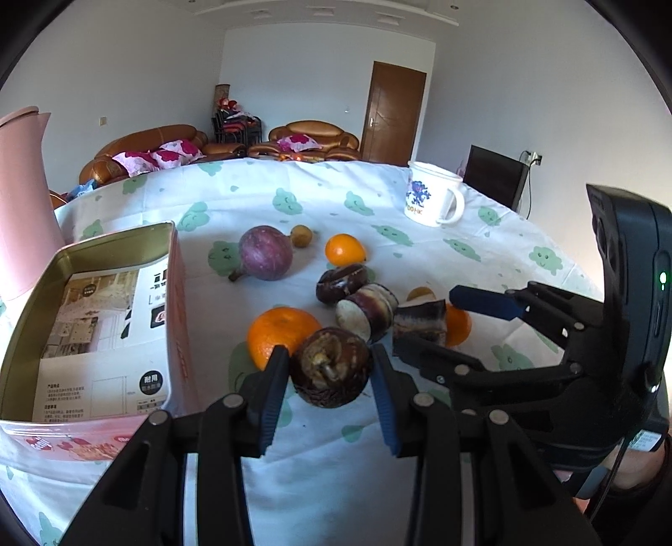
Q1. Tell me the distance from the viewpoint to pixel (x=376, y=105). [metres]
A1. Approximately 3.337 metres.

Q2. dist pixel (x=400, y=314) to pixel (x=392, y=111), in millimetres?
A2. Approximately 4437 millimetres.

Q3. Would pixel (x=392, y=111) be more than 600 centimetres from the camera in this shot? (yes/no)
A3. No.

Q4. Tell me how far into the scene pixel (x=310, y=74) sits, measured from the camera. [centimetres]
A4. Approximately 304.1 centimetres.

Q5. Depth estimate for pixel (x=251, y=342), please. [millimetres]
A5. Approximately 142 millimetres.

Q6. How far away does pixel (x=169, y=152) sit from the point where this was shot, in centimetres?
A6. Approximately 200.8 centimetres.

